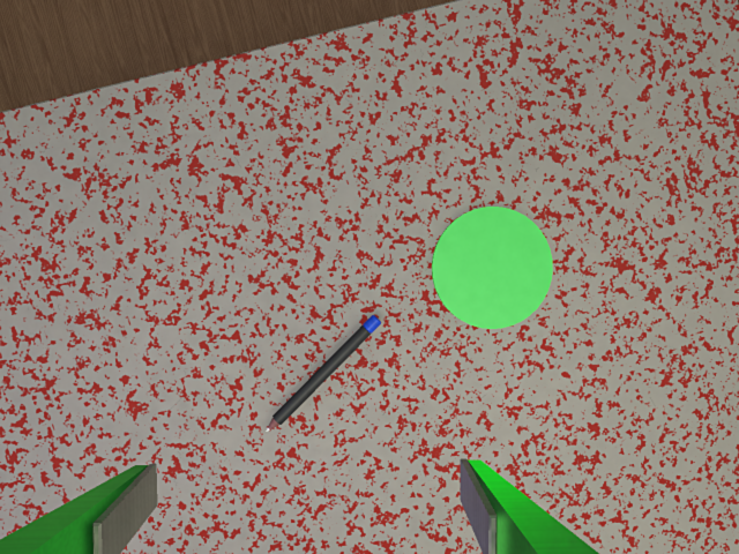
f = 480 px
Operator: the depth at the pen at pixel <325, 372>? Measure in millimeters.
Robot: The pen at pixel <325, 372> sits about 399 millimeters away.
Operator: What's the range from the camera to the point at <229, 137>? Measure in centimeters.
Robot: 39.8 centimeters or so.
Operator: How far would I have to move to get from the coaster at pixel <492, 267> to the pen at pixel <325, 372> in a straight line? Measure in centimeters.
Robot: Roughly 16.7 centimeters.
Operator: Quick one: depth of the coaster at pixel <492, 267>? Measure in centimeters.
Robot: 41.1 centimeters from the camera.
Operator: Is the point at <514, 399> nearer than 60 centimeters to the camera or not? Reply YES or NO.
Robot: YES.
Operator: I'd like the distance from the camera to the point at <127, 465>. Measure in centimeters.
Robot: Maybe 40.1 centimeters.
